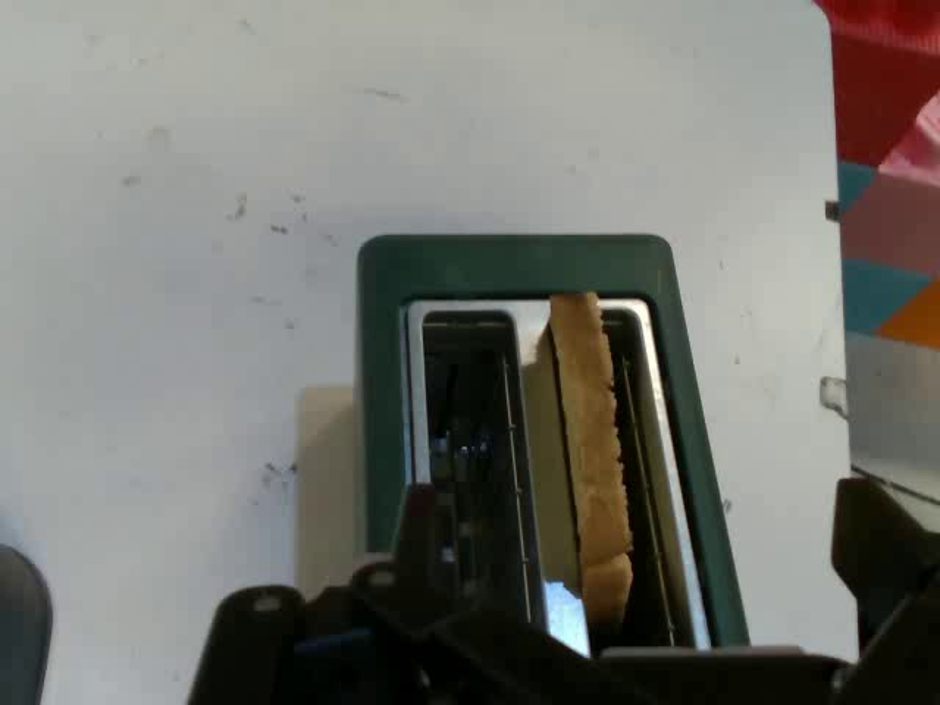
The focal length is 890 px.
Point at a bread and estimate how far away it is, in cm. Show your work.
Pixel: (582, 348)
Edges: (575, 294), (614, 627)
Apparent size = √((614 − 575)² + (627 − 294)²) = 335 px
True size ≈ 11.2 cm
Depth = focal length × true size / apparent size = 890 × 11.2 / 335 = 29.8 cm
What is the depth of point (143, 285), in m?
0.49
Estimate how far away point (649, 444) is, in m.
0.32
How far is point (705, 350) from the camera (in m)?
0.51
